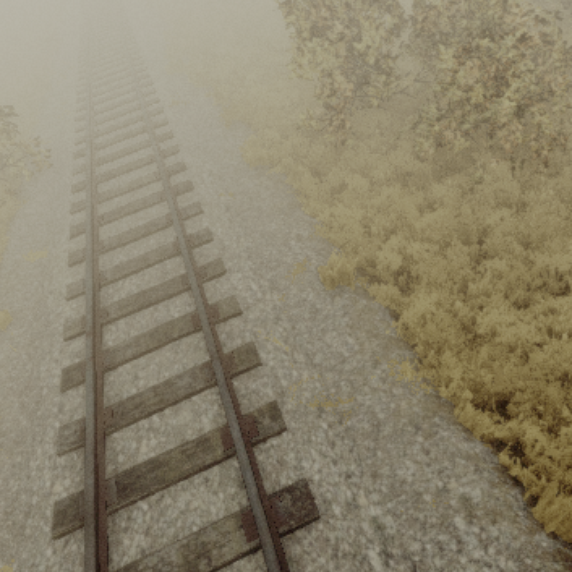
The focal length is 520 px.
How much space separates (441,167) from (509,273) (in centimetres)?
361

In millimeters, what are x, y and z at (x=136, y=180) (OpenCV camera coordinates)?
(-3093, -2226, 11294)

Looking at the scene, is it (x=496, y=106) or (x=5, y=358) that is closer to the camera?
(x=496, y=106)

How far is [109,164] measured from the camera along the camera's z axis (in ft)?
41.3

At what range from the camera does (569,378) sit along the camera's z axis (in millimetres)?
5045

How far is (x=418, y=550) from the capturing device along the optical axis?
4.30m

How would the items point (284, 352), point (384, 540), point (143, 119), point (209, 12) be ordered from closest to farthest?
point (384, 540) < point (284, 352) < point (143, 119) < point (209, 12)

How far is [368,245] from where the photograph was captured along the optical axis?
803cm

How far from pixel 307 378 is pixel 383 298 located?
1804 millimetres

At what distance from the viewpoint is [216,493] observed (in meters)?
5.16

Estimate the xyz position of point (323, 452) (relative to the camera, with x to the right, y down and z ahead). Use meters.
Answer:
(0.39, 1.66, 5.13)

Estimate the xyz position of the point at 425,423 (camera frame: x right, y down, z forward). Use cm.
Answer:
(144, 141, 520)

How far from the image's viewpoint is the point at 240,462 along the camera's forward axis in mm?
5050

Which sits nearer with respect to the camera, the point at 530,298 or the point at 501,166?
the point at 530,298

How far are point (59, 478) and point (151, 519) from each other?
139 centimetres

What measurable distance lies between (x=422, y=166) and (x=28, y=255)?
24.6 ft

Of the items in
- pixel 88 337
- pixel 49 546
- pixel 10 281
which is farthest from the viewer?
pixel 10 281

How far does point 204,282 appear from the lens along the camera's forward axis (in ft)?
25.8

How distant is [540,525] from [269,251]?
5326 millimetres

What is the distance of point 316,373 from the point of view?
6.09m

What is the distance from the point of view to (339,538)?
4.44 meters

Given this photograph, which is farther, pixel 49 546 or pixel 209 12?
pixel 209 12

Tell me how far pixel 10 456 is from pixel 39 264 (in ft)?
14.6
